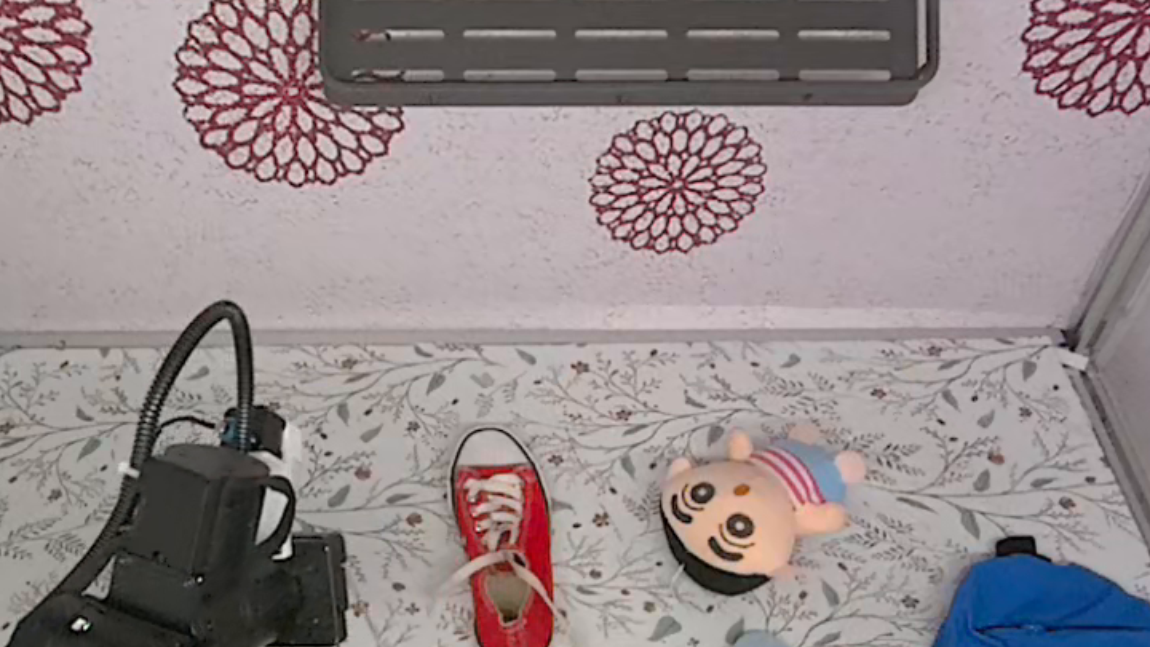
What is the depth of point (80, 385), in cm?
119.9
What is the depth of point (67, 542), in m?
1.079
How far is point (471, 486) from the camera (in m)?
1.061
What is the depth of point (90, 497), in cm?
110.9
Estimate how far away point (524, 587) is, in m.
0.980
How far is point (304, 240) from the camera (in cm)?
118.5
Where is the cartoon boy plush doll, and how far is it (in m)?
(733, 518), 0.990 m
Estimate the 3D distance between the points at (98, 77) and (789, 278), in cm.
70.5
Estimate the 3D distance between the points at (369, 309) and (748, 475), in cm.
45.8
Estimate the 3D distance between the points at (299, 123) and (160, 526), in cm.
59.2
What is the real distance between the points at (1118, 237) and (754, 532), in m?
0.537
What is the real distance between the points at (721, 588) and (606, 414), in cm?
22.9
